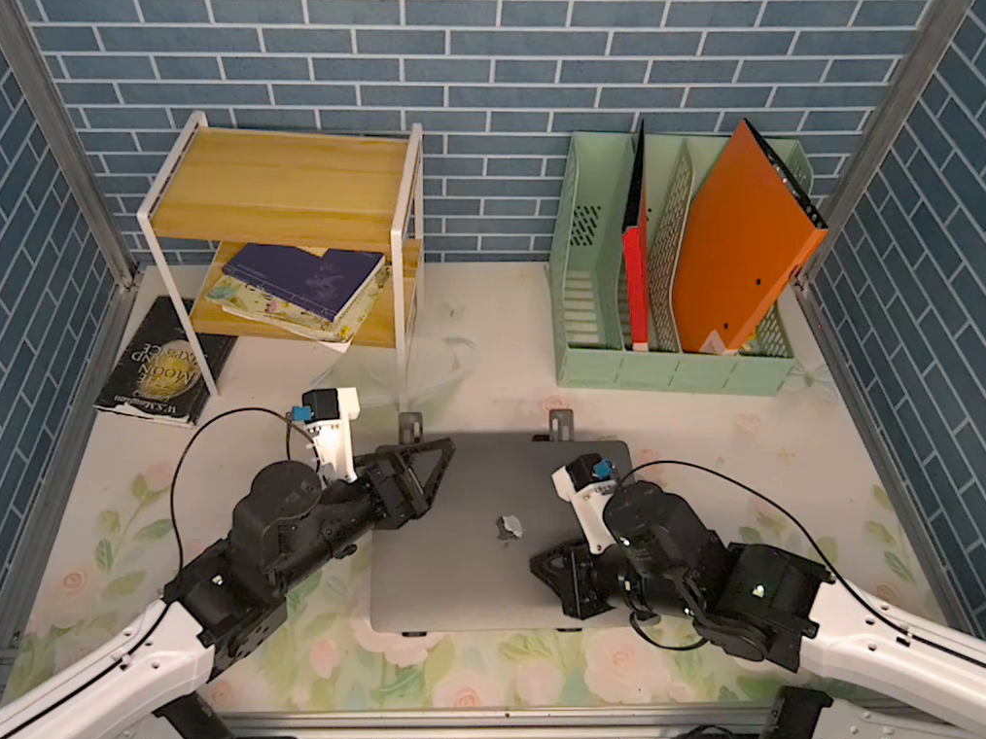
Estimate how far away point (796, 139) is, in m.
1.052
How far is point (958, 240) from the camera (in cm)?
92.1
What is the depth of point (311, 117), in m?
1.046
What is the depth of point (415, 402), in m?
1.047
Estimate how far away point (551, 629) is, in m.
0.846
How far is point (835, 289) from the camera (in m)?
1.206
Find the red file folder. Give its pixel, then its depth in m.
(635, 225), 0.864 m
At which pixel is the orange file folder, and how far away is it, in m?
(769, 234), 0.878 m
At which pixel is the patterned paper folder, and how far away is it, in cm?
(679, 187), 106.6 cm
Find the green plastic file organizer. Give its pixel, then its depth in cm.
(680, 263), 104.9 cm
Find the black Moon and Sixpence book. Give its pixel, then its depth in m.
(158, 369), 1.073 m
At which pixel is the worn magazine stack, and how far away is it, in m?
(227, 292), 0.965 m
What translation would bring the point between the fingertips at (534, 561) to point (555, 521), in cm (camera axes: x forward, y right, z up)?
8.3, 3.7, 2.0
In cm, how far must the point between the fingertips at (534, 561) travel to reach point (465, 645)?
15.6
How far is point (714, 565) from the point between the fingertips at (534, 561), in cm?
22.5
